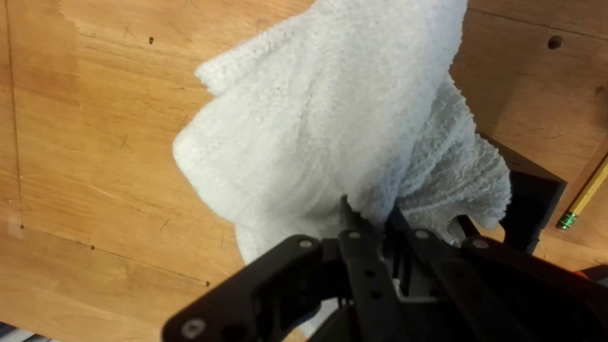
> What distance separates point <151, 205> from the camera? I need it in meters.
I'd say 0.355 meters.
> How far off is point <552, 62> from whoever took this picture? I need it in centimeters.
Depth: 25.7 centimeters.
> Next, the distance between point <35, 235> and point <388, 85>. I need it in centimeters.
roughly 43.0 centimeters
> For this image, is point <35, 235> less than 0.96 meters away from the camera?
yes
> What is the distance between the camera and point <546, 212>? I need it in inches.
Approximately 6.2 inches.
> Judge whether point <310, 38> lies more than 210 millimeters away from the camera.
no
